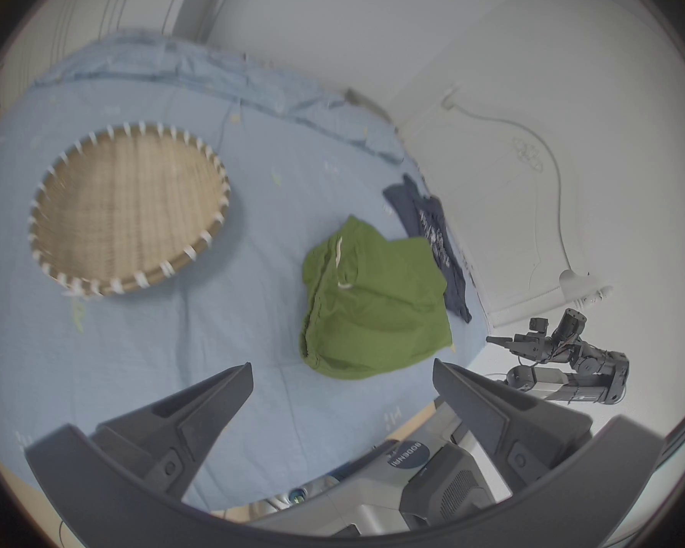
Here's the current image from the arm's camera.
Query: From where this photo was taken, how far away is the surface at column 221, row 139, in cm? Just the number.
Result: 34.6
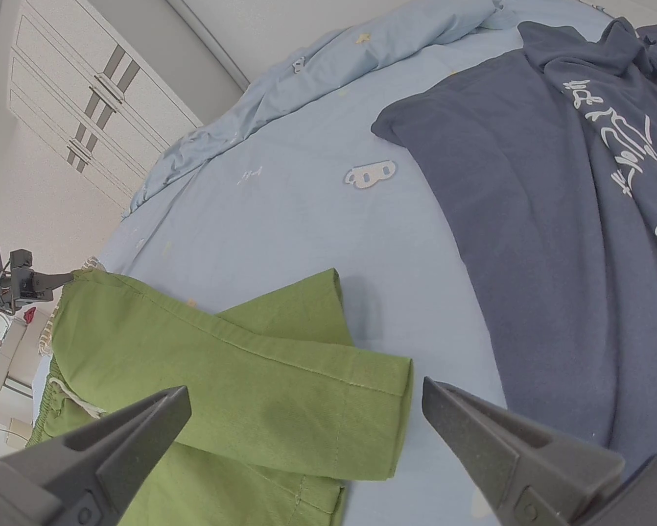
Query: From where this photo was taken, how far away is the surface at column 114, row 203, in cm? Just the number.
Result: 185.0
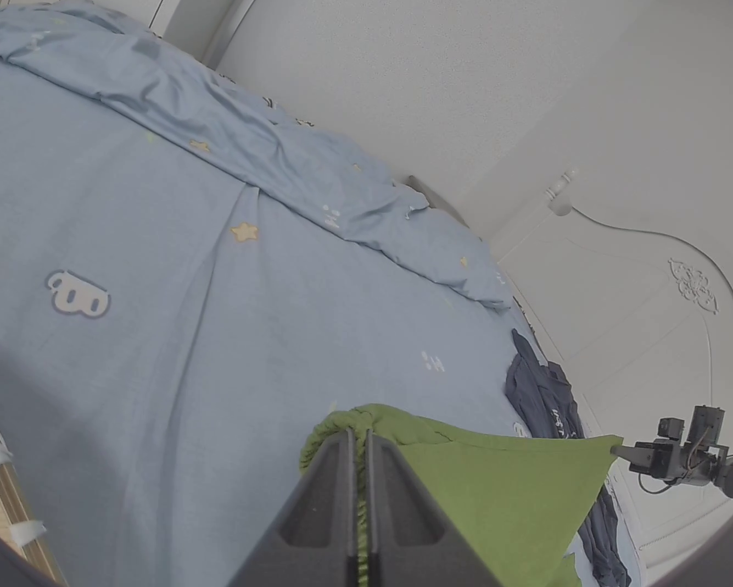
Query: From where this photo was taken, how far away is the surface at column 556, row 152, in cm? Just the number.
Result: 118.1
